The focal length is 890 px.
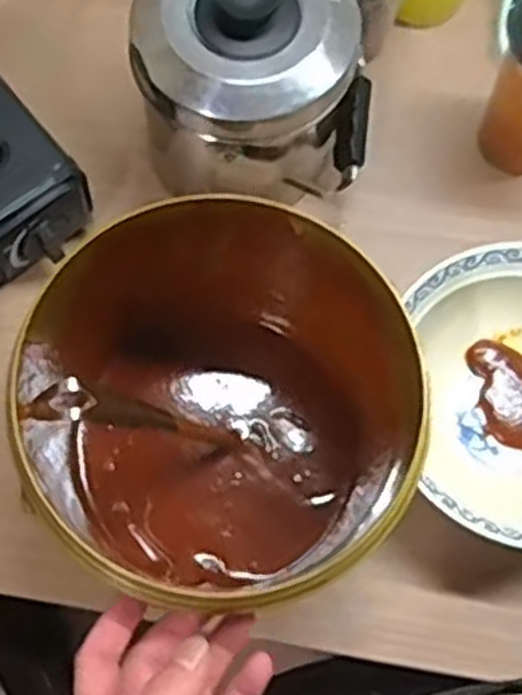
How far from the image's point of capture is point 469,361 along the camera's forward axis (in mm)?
616

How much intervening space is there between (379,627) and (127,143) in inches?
15.46

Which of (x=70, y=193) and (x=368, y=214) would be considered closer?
(x=70, y=193)

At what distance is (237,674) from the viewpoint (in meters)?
0.421

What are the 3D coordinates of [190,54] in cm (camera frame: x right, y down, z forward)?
(-4.2, -17.6, 52.5)

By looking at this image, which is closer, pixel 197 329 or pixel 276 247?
pixel 276 247

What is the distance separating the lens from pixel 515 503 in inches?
24.15

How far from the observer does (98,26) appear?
0.697m

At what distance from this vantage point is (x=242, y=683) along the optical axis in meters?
0.420

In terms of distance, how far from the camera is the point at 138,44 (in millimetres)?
533

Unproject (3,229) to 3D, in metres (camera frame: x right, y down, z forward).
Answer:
(-0.170, -0.078, 0.568)

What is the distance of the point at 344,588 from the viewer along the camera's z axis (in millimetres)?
578

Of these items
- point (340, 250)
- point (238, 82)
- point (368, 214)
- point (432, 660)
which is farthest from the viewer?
point (368, 214)

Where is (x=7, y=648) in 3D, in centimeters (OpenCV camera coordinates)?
(-25.8, 30.7, 88.5)

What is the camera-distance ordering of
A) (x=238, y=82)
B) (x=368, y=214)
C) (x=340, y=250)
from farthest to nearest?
(x=368, y=214), (x=238, y=82), (x=340, y=250)

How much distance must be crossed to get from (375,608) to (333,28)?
0.363 m

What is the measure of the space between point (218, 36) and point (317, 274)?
0.167 metres

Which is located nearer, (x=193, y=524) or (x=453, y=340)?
(x=193, y=524)

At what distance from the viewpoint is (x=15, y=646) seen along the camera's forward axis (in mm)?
891

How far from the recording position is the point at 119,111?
682 millimetres

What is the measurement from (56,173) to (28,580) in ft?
0.897

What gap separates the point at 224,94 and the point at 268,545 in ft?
0.919

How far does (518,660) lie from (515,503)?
0.326 feet
